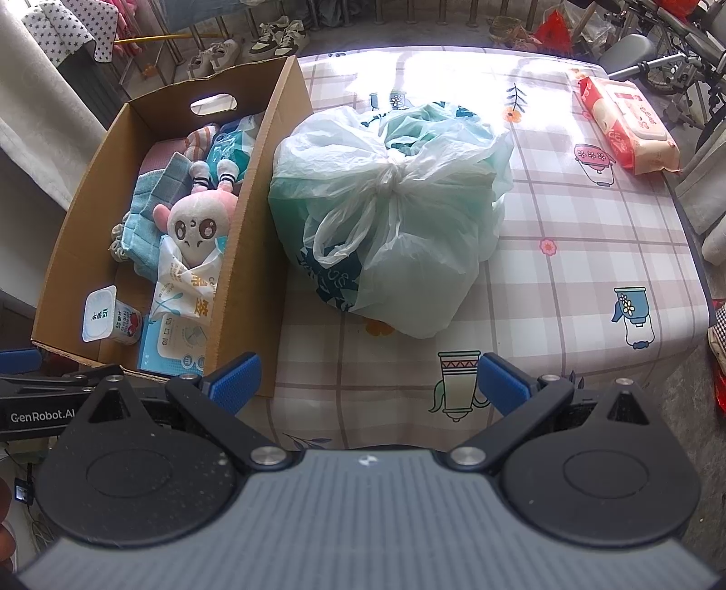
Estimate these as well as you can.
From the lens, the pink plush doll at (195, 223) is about 12.1 in away.
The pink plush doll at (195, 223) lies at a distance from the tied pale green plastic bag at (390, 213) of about 7.9 in.
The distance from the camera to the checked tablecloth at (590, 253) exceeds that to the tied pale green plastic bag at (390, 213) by 3.6 in.
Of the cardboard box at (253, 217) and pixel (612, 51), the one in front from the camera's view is the cardboard box at (253, 217).
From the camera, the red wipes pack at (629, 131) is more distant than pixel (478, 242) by 3.1 in.
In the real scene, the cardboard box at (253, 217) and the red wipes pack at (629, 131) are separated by 19.1 in, point to point.
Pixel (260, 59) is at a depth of 45.6 in.
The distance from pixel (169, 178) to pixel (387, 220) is 10.6 in.
